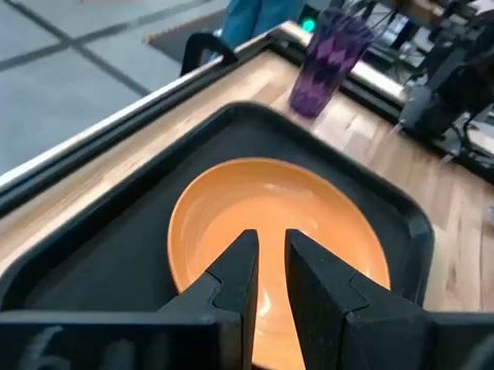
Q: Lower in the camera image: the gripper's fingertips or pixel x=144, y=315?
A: pixel x=144, y=315
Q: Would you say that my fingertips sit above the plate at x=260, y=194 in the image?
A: no
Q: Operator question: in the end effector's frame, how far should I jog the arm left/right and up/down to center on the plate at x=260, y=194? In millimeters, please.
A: 10 to the right / 98 down
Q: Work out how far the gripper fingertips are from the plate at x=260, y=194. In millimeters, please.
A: 318
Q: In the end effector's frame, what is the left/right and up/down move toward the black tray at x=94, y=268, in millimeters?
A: 154 to the left / 126 down
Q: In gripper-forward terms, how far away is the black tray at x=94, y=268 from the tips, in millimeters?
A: 175
